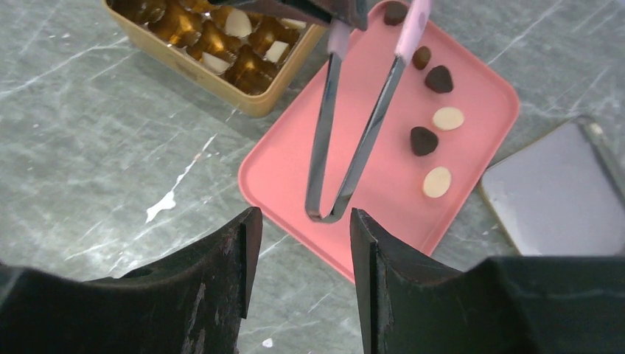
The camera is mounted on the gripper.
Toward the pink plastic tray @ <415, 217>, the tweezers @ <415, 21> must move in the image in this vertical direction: down.
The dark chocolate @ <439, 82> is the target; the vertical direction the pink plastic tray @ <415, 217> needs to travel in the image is up.
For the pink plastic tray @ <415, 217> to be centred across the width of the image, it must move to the left.
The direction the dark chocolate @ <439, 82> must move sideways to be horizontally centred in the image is left.
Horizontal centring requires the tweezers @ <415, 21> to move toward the left.
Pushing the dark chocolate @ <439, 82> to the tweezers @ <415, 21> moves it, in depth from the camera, closer
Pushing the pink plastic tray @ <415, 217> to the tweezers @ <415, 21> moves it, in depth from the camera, closer
